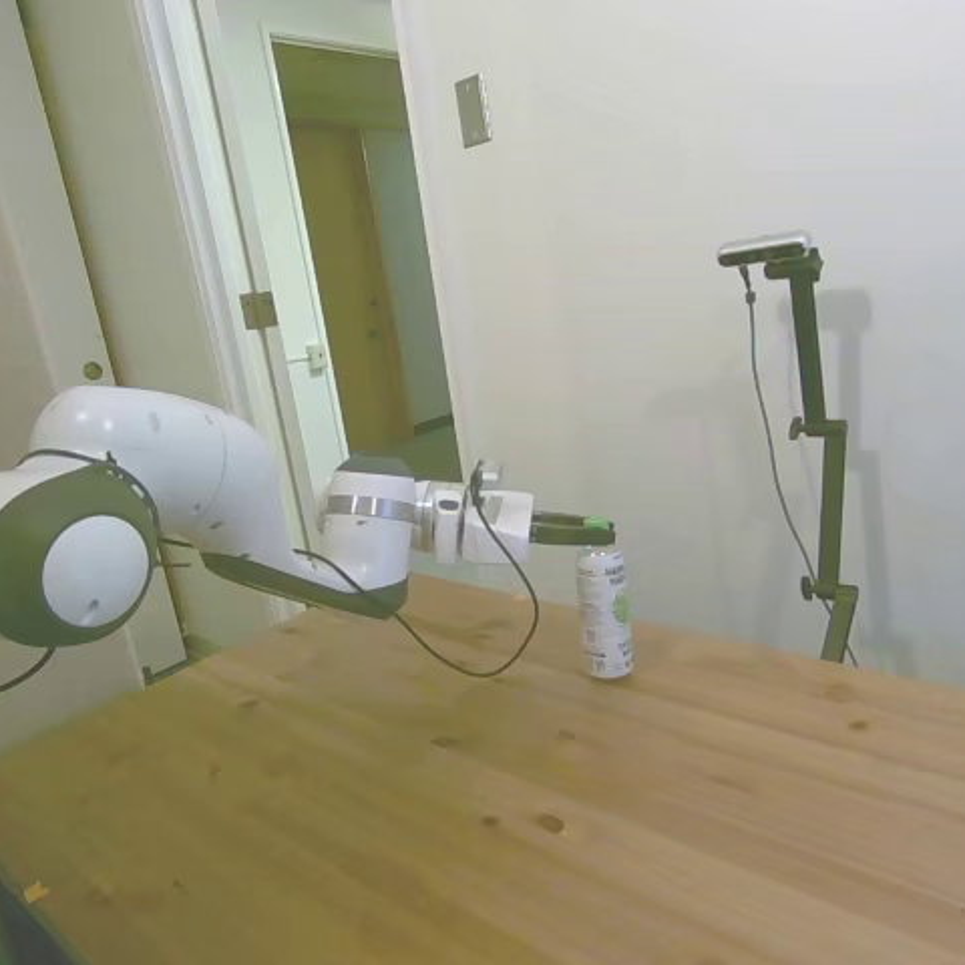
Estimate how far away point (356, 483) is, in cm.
83.6
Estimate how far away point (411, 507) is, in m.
0.863
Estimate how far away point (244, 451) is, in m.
0.687
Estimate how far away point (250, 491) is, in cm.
69.2
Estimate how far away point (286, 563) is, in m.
0.745
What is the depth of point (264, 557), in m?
0.721
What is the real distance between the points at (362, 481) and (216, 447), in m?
0.200
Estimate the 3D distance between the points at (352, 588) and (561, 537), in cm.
25.4
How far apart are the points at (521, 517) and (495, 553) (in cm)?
7.3
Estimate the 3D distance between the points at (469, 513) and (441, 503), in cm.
3.7
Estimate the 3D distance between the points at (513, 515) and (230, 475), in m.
0.356
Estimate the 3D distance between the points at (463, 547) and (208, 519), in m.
0.294
